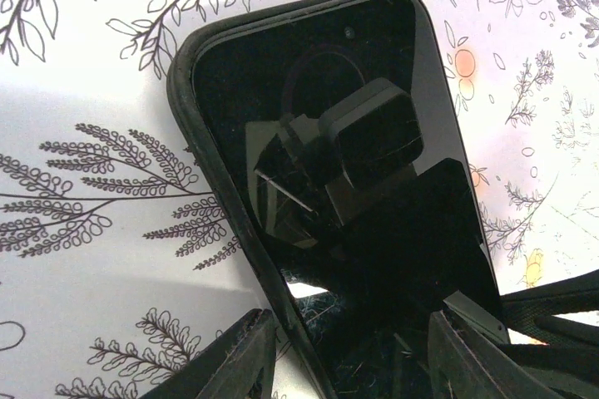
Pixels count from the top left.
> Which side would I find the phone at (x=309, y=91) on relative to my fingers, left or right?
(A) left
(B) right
(A)
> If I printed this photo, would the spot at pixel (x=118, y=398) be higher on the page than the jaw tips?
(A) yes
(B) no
(B)
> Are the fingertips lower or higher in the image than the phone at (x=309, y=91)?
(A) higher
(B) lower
(B)
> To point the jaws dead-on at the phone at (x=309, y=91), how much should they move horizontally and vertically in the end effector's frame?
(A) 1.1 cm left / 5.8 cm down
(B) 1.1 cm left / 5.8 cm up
(B)
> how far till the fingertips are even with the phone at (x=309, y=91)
1.8 cm.
